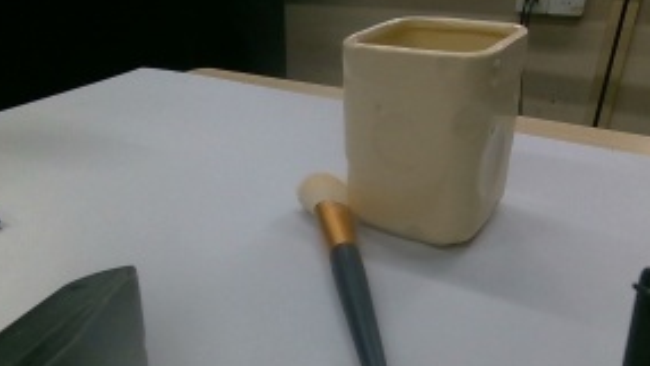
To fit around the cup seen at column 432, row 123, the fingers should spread 9.3 cm.
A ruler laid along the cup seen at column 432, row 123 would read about 13.3 cm.
